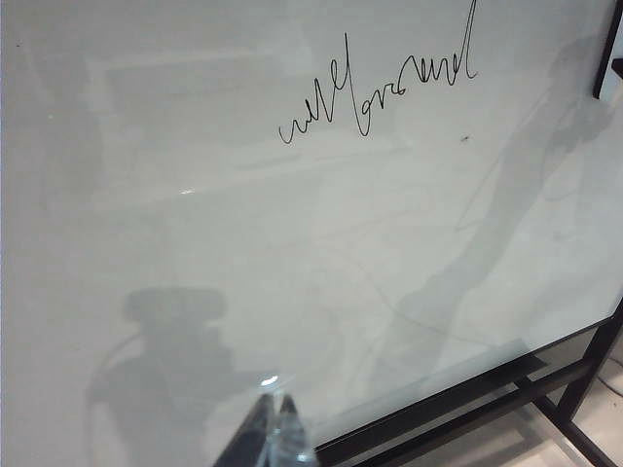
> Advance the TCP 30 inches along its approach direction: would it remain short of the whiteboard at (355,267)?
no
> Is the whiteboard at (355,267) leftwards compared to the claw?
no
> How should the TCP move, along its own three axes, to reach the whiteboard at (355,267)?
right 1.8 inches, then down 7.2 inches, then forward 13.2 inches
